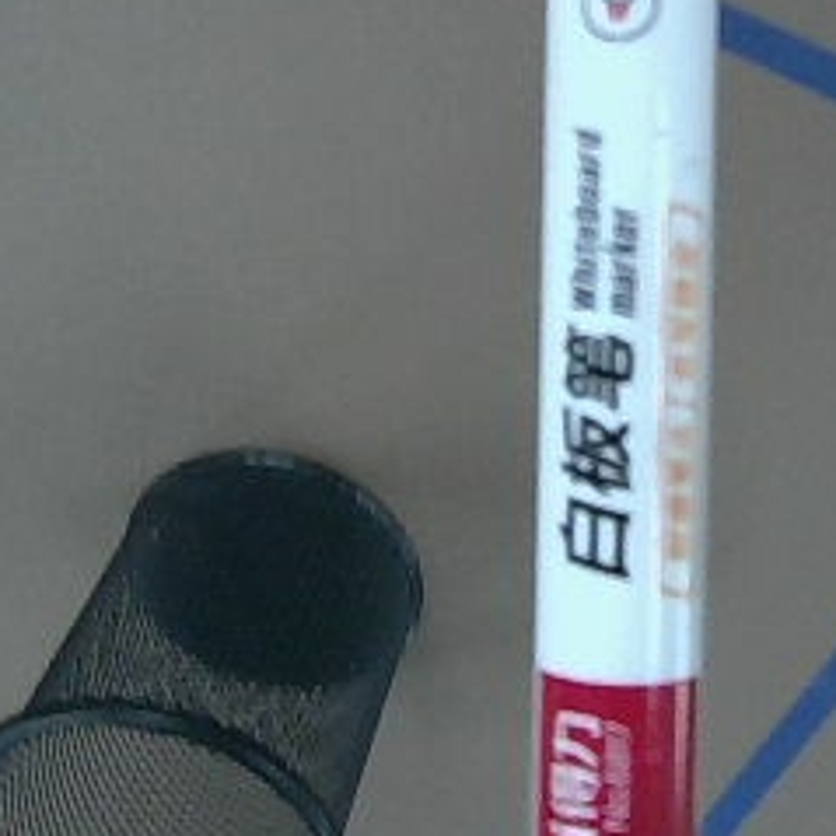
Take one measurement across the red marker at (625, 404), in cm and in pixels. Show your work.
Actual size ≈ 1.2 cm
Endpoints: (541, 402), (705, 406)
Apparent size = √((705 − 541)² + (406 − 402)²) = 164 px
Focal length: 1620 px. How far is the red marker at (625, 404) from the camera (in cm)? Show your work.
Depth = focal length × actual size / apparent size = 1620 × 1.2 / 164 = 11.9 cm
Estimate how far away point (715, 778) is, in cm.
45.5
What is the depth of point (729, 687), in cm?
43.8
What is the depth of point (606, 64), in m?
0.117
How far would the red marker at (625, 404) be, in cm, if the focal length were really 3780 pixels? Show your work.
Depth = focal length × actual size / apparent size = 3780 × 1.2 / 164 = 27.7 cm
